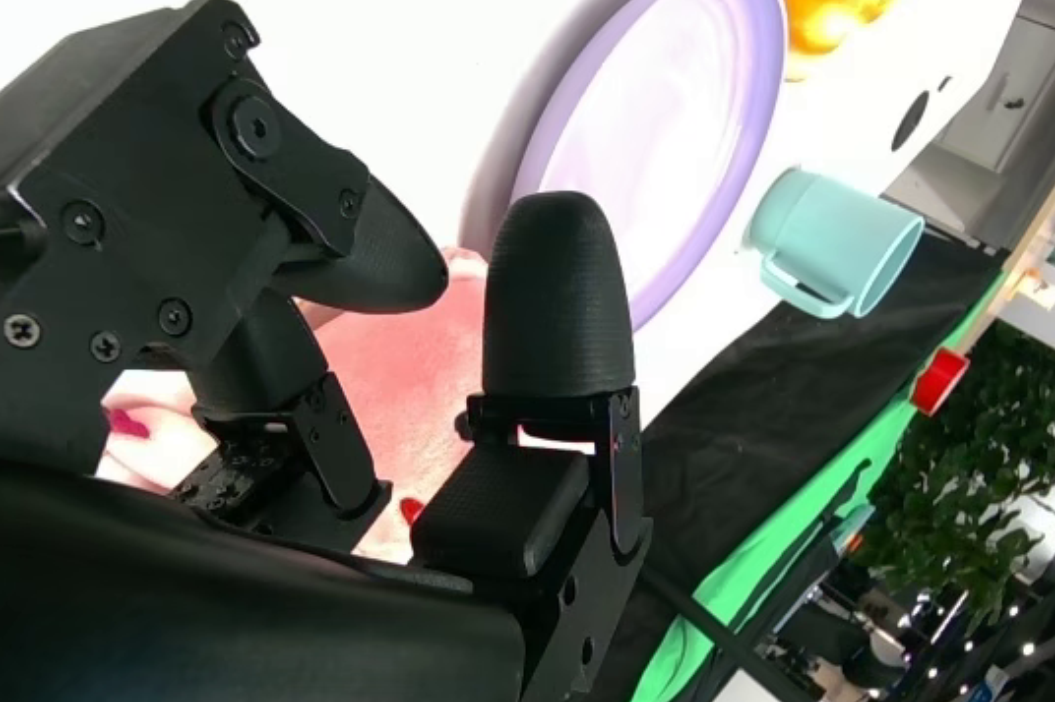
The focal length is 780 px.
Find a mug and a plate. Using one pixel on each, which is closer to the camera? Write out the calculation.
Mug: at (825, 238), depth: about 51.1 cm
Plate: at (668, 118), depth: about 36.7 cm
Depths: 36.7 < 51.1
Answer: plate
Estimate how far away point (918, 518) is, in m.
3.436
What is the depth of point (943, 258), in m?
1.022
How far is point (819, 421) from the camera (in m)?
0.946
